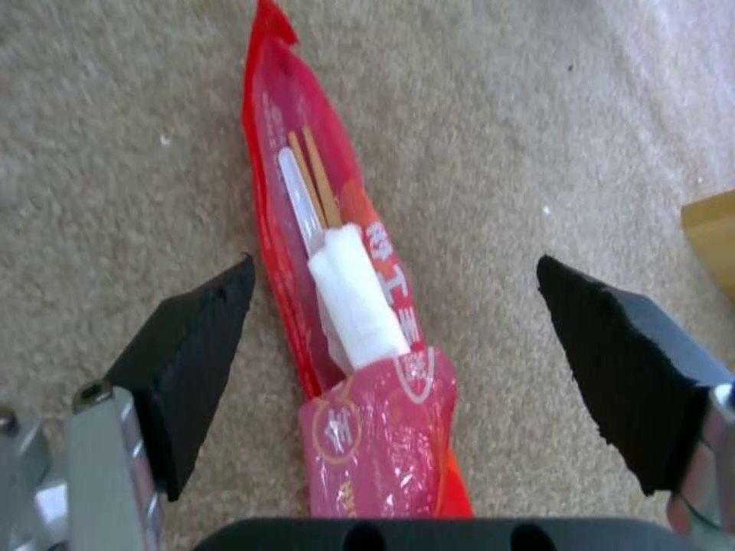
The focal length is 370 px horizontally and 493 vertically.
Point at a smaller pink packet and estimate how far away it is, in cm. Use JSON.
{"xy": [376, 431], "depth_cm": 14.0}
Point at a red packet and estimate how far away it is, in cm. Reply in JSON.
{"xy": [284, 100], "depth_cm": 16.6}
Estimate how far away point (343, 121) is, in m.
0.205
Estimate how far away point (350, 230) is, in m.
0.159
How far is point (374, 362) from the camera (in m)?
0.148
